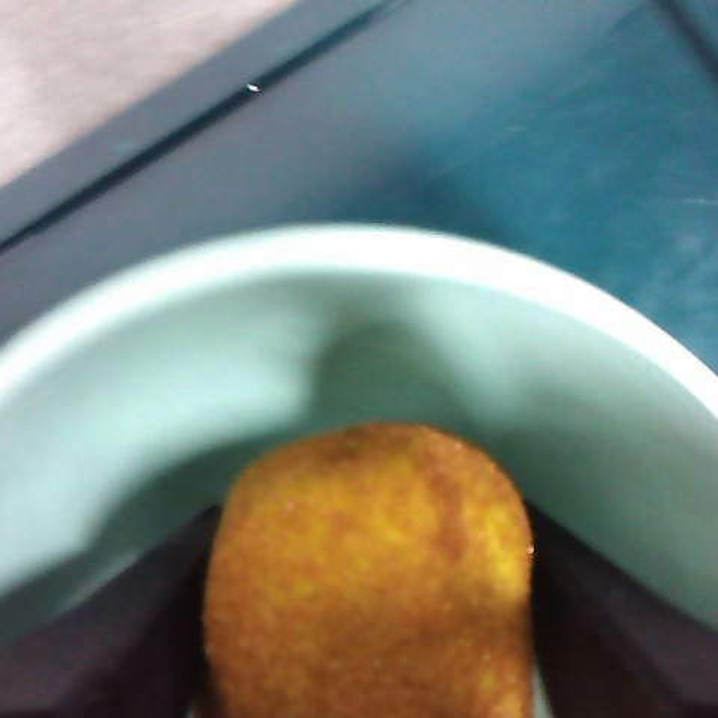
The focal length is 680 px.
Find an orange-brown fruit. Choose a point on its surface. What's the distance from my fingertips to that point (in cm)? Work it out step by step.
Where the fingertips would meet: at (375, 523), depth ≈ 12.3 cm
Orange-brown fruit: at (367, 552), depth ≈ 8.7 cm
Ahead = object depth - fingertip depth = 8.7 - 12.3 = -3.6 cm
Right of the fingertips ≈ -0.1 cm
Down from the fingertips ≈ -0.5 cm
Distance = sqrt(ahead^2 + right^2 + down^2) = sqrt((-3.6)^2 + (-0.1)^2 + (-0.5)^2) = 3.6 cm
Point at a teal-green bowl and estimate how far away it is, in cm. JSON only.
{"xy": [60, 374], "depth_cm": 10.0}
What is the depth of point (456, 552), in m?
0.09
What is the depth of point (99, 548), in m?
0.12
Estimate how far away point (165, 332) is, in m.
0.11
